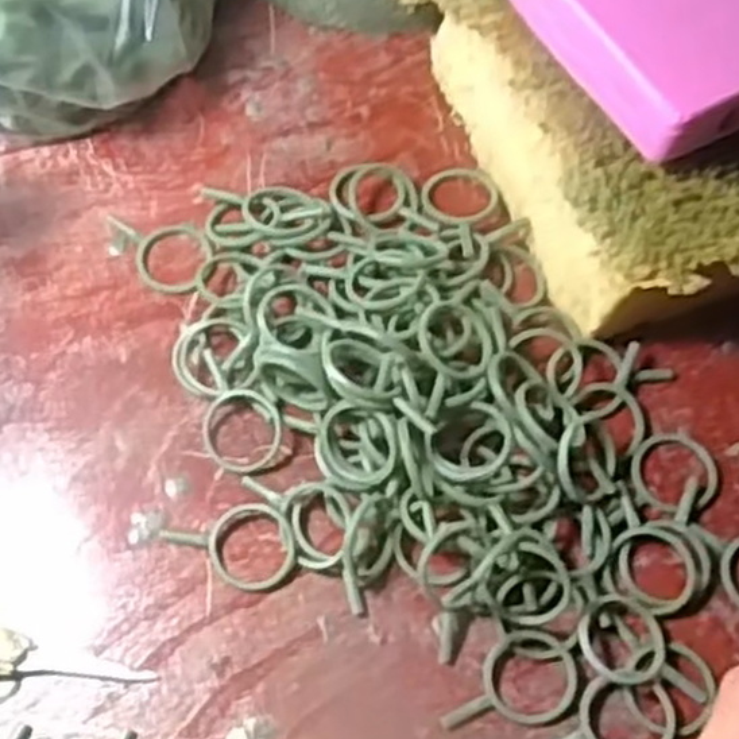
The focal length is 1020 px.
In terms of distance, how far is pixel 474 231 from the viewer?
30.0 centimetres

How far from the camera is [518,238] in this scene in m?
0.304

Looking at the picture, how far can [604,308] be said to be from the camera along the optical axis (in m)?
0.279

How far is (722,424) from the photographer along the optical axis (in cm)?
28.8

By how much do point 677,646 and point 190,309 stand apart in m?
0.158

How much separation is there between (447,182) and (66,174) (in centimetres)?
11.6

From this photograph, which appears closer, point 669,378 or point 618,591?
point 618,591

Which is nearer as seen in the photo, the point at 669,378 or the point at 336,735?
the point at 336,735

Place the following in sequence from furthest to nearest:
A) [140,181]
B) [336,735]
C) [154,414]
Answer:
[140,181] > [154,414] > [336,735]

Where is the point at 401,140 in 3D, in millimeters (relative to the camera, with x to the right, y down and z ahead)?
(9, -70, 320)

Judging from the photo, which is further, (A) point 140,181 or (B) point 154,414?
(A) point 140,181

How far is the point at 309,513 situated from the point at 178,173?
0.115m

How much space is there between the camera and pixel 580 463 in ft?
0.881

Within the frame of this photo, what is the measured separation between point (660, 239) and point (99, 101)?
0.163m

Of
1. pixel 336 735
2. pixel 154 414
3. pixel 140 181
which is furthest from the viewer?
pixel 140 181

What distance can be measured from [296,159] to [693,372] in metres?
0.132

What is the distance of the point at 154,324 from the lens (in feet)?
0.943

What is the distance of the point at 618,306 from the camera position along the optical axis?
0.275 m

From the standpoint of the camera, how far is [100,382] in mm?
280

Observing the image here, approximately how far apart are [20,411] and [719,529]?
0.190m

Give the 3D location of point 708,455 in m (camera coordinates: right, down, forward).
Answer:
(0.090, 0.023, 0.281)

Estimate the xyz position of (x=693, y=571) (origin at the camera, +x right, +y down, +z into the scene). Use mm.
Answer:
(81, 51, 263)

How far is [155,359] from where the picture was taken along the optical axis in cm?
28.3
